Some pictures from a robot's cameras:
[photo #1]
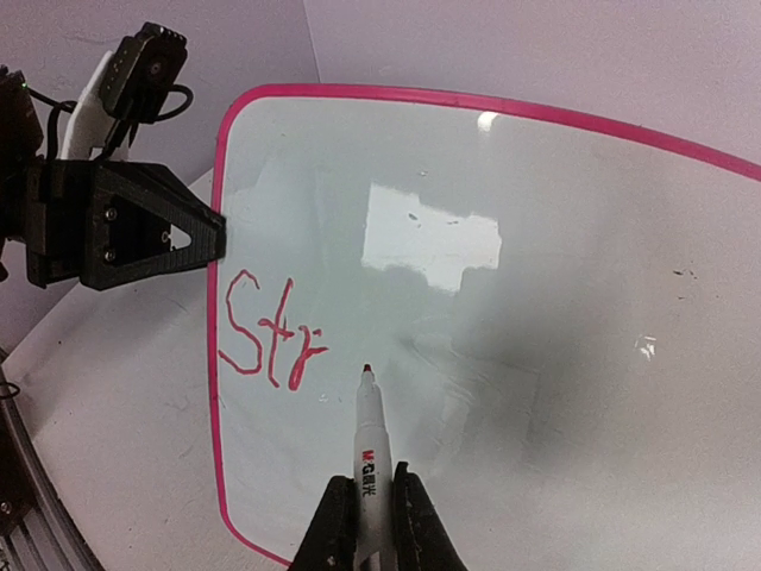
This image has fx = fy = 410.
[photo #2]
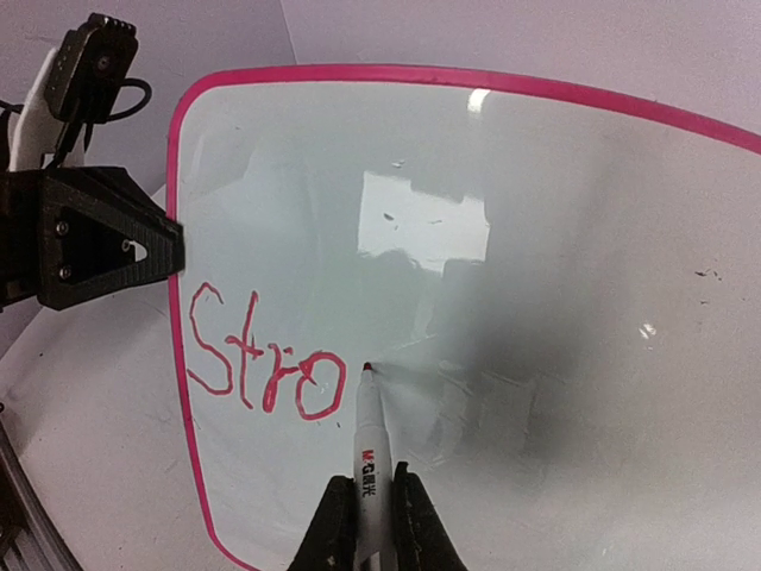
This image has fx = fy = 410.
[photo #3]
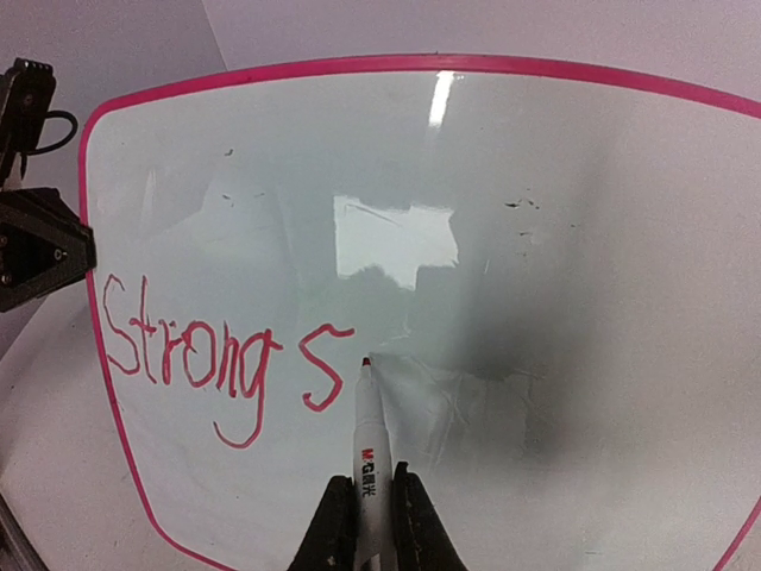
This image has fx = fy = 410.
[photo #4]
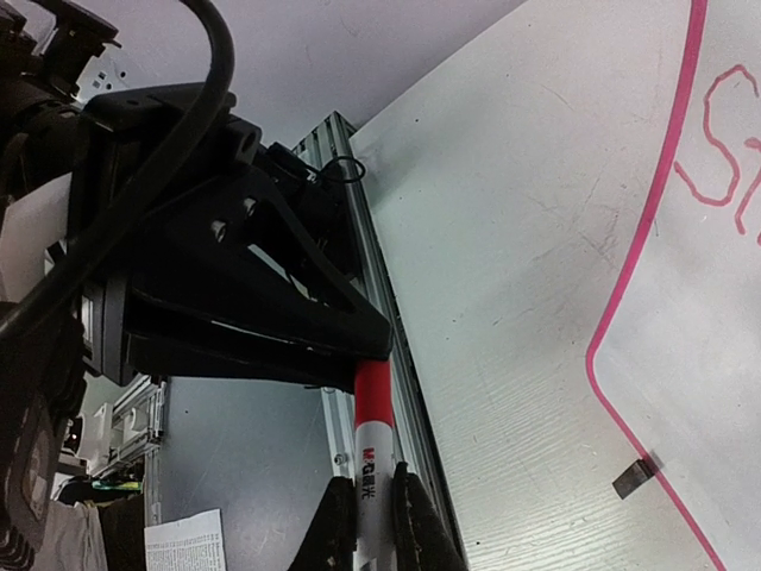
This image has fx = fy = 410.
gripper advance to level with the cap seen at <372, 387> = 3.5 cm
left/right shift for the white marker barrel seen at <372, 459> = 0.2 cm to the left
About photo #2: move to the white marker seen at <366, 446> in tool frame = 0.4 cm to the left, 1.0 cm up, 0.6 cm forward
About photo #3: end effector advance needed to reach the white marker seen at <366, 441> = 0.6 cm
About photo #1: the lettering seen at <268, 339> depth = 19.3 cm
